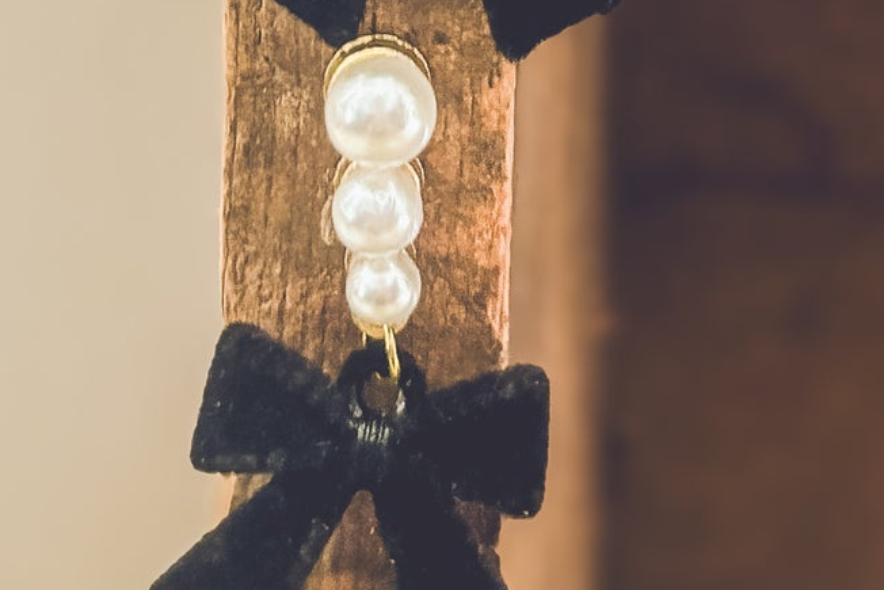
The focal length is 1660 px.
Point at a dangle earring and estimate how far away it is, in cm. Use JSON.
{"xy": [362, 431], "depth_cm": 13.0}
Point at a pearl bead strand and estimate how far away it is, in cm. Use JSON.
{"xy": [380, 175], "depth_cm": 12.7}
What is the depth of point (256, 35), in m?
0.138
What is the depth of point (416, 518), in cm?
13.0
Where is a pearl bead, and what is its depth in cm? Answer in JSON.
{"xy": [380, 106], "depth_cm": 12.5}
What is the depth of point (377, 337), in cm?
13.4
